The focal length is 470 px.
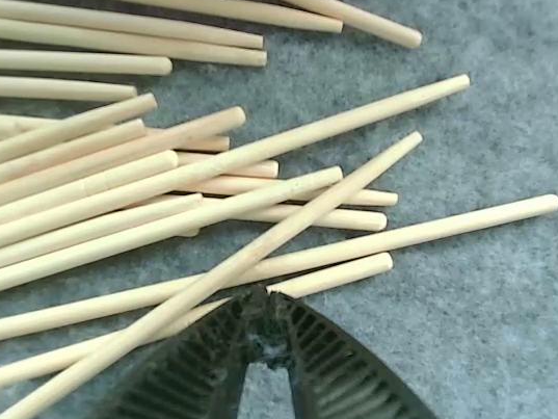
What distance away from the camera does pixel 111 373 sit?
0.132 metres

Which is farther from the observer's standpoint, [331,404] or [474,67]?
[474,67]

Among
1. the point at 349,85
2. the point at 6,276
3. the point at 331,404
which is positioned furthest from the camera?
the point at 349,85

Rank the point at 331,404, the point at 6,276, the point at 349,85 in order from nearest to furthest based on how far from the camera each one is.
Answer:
the point at 331,404 → the point at 6,276 → the point at 349,85

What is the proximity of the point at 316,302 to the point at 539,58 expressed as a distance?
11.2 centimetres

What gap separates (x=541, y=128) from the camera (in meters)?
0.152

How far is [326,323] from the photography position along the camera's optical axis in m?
0.107

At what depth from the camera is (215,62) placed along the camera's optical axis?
14.9 centimetres

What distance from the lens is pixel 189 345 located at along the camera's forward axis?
100 millimetres

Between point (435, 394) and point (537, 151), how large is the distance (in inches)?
3.32

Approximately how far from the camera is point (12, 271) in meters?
0.128

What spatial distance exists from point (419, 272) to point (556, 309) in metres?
0.045

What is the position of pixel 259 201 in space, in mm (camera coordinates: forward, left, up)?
(132, 6, 2)

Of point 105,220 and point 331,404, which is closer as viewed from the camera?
point 331,404

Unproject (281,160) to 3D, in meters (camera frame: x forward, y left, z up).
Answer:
(0.145, -0.001, 0.015)

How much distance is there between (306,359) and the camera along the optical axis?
97 millimetres

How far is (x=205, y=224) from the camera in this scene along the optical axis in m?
0.133

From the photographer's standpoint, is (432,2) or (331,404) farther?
(432,2)

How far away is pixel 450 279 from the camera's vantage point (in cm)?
14.2

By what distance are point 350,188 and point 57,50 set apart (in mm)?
99

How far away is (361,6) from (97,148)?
96mm

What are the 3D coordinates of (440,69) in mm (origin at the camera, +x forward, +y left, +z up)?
(154, -53, 46)

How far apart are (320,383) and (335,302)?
5.1 cm
